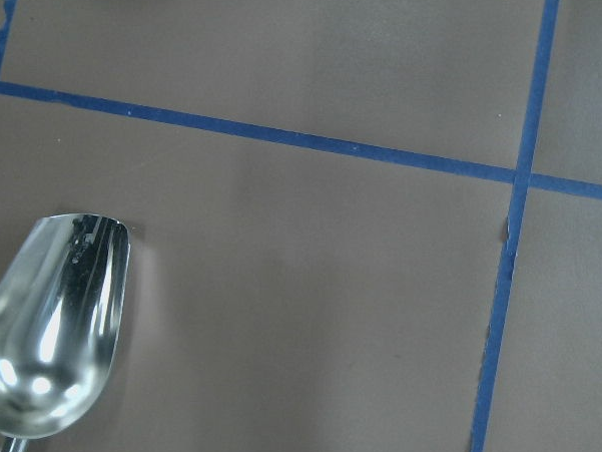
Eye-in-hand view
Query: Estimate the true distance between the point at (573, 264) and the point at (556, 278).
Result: ~1.5 cm
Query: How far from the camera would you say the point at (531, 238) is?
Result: ~32.4 cm
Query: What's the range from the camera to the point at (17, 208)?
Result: ~35.0 cm
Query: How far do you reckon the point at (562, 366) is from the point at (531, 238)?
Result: ~9.0 cm
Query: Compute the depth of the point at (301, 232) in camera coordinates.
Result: ~33.5 cm
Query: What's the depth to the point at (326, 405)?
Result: ~32.7 cm
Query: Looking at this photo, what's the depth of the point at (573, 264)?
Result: ~32.1 cm
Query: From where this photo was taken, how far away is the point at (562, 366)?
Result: ~31.8 cm
